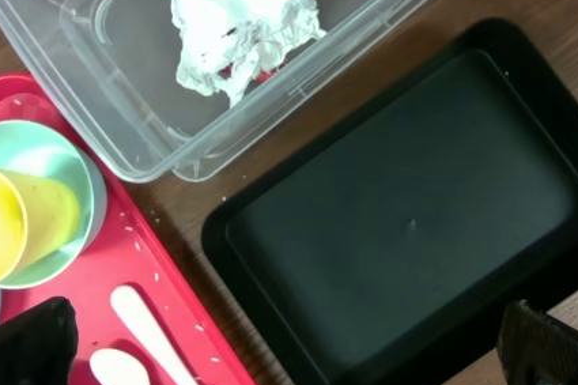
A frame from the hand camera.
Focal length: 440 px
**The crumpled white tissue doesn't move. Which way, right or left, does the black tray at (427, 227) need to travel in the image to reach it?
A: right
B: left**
B

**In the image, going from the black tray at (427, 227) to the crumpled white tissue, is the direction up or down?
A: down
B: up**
B

